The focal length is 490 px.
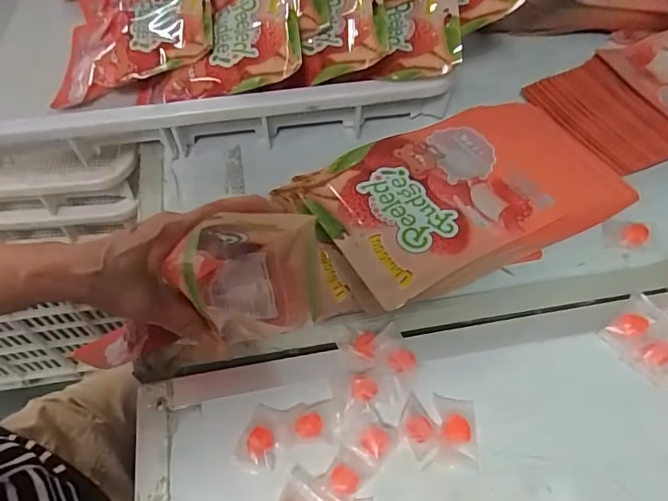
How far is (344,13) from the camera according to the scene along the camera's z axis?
549 mm

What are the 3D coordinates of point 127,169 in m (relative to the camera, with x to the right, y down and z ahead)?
(-0.255, -0.099, 0.605)

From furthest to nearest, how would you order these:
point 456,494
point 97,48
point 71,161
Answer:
point 71,161 > point 97,48 > point 456,494

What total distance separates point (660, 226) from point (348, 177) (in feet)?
1.025

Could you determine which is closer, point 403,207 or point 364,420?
point 364,420

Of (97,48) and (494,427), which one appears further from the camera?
(97,48)

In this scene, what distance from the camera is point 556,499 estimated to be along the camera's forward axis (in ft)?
1.167

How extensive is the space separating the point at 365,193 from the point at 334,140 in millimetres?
153

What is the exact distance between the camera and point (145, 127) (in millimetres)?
510

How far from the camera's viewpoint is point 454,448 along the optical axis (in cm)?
37.3

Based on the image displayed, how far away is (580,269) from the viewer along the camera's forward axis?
47.1 cm

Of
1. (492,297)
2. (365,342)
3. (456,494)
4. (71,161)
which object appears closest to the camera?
(456,494)

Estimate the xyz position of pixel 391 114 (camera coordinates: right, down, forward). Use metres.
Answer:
(0.066, -0.157, 0.582)

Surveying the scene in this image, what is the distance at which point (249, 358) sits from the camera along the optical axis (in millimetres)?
419

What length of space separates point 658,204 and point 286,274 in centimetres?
41.1

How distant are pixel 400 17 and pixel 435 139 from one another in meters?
0.148

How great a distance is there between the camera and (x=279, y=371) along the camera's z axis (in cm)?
41.3

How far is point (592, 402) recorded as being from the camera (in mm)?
396

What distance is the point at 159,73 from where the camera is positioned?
539 millimetres

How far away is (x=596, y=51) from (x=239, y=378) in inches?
22.83

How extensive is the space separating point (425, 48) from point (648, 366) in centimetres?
36.2

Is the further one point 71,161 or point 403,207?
point 71,161

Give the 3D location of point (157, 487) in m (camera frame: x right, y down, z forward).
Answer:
(-0.132, 0.178, 0.355)
